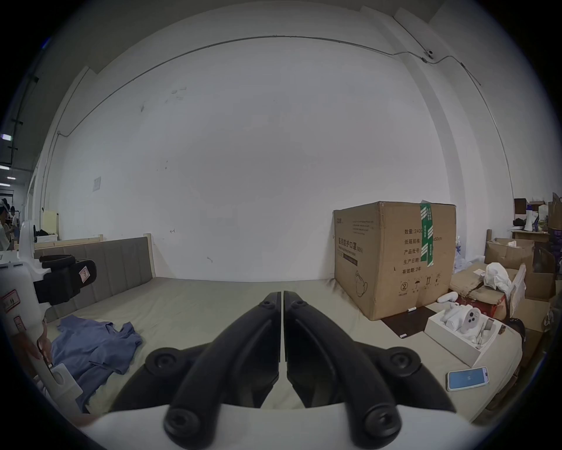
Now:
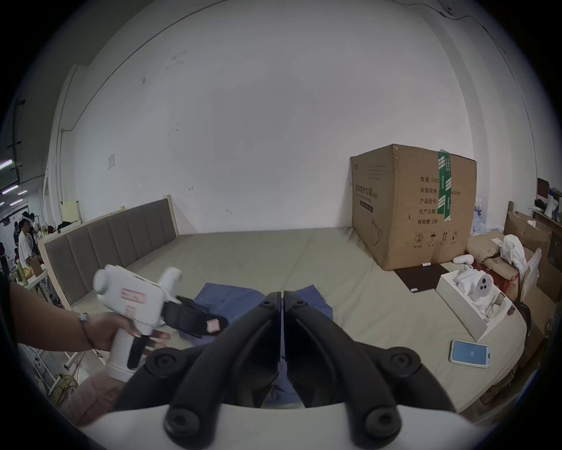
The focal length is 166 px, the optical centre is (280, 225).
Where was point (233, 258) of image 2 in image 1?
[214, 310]
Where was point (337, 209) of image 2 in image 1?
[319, 261]
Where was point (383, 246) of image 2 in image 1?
[369, 298]
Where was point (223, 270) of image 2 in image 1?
[204, 323]
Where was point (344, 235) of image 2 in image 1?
[328, 287]
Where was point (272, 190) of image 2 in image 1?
[256, 241]
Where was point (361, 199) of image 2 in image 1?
[344, 252]
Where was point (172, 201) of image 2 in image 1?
[151, 240]
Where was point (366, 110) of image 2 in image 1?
[349, 164]
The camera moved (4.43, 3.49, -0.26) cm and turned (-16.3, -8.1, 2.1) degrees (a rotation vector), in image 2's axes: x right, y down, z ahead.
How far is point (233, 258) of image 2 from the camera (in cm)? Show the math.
Same point in image 1: (214, 310)
Lens distortion: too large to triangulate
Depth by eye ≈ 83.5 cm
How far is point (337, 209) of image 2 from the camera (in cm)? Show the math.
Same point in image 1: (319, 261)
Lens distortion: small
Corrected for the turn = (319, 261) rotated by (16.3, 8.1, -2.1) degrees = (344, 212)
Shift in x = 344 − 337 = 7 px, too small to triangulate
Depth by eye ≈ 114.8 cm
